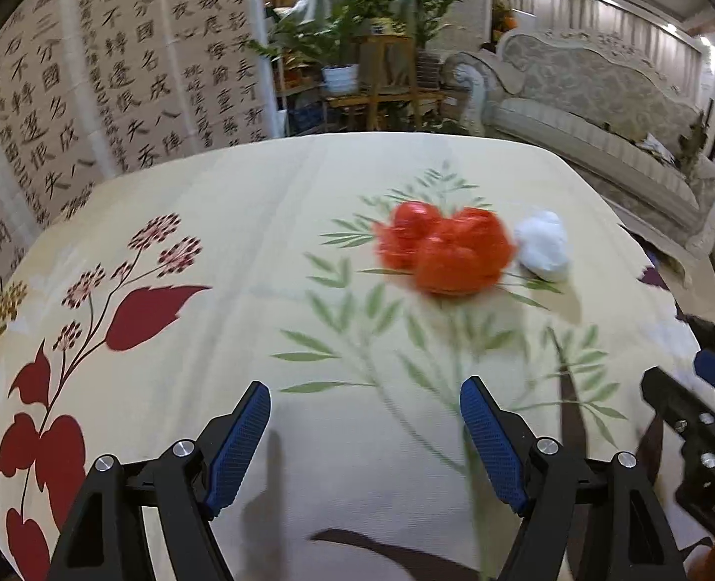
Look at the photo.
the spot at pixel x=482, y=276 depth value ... 14.2 centimetres
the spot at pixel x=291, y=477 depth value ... 10.3 centimetres
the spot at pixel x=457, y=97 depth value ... 146.8 centimetres
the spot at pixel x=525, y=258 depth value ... 15.5 centimetres
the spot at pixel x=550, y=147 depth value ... 118.6 centimetres
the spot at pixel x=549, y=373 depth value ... 12.5 centimetres
